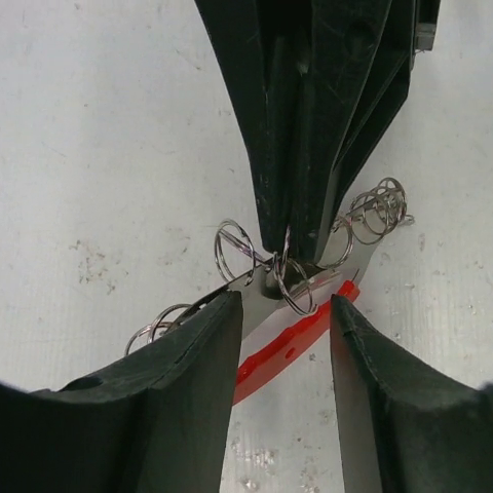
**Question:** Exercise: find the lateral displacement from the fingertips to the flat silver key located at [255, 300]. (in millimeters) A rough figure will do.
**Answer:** 11 mm left

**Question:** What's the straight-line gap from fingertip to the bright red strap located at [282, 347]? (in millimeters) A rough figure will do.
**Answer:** 51 mm

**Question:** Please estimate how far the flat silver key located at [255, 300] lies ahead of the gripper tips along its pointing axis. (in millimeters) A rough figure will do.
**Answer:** 9 mm

